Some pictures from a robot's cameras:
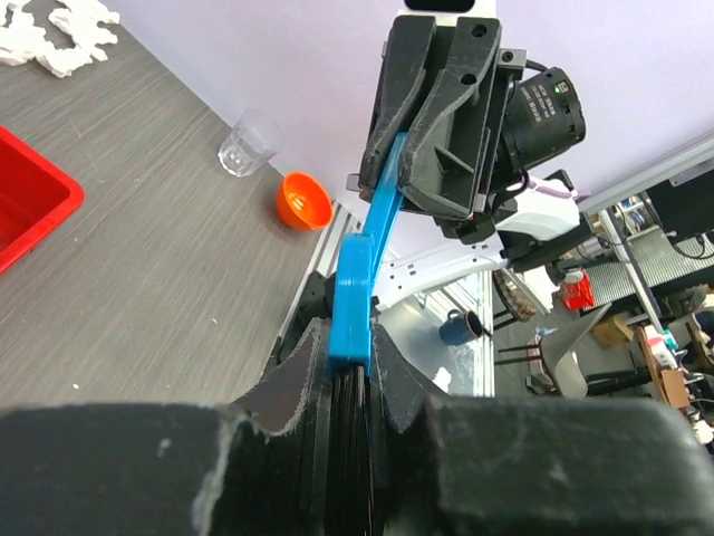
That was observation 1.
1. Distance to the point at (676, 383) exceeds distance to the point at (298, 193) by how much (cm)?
approximately 222.6 cm
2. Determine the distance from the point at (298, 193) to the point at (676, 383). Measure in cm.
approximately 335.7 cm
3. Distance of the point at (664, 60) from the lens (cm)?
approximately 65.7 cm
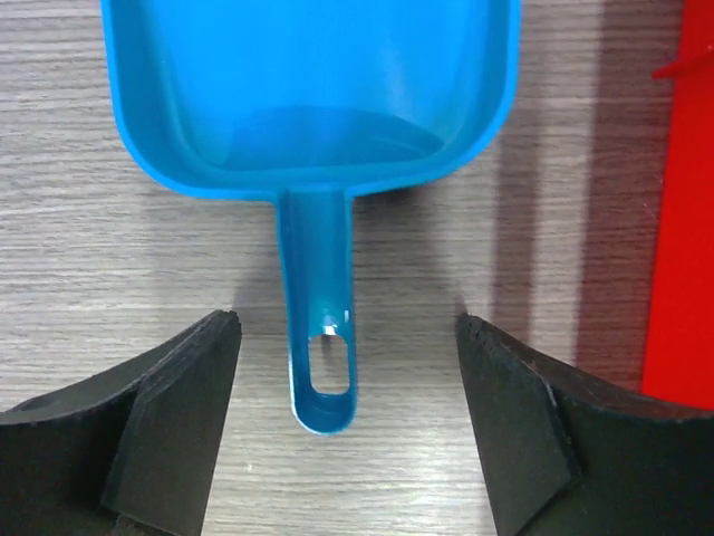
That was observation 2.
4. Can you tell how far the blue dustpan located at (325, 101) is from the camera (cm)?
approximately 14.2 cm
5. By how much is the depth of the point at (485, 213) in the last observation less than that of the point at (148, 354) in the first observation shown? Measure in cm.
36.9 cm
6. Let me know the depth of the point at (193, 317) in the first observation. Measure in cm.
approximately 57.9 cm
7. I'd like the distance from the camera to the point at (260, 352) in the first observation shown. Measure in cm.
approximately 63.3 cm
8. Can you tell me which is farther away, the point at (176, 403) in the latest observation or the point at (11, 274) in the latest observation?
the point at (11, 274) in the latest observation
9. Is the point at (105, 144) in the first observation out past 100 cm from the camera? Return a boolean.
false
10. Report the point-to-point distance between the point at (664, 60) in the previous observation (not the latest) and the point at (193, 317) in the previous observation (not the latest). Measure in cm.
approximately 78.5 cm
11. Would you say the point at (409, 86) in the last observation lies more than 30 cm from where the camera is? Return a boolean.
false
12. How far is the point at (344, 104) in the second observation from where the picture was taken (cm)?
approximately 14.2 cm
